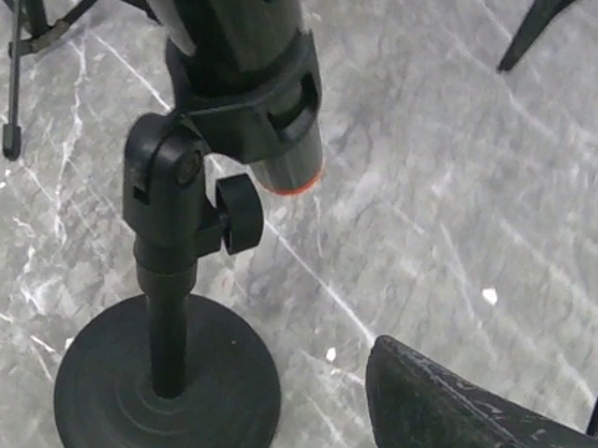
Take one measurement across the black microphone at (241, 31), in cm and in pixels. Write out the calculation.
Real size ≈ 4.0 cm
Edges: (167, 66), (300, 5)
Size in the image = √((300 − 167)² + (66 − 5)²) = 146 px
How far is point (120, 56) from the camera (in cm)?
46.8
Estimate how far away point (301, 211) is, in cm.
39.9
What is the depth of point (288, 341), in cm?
35.1
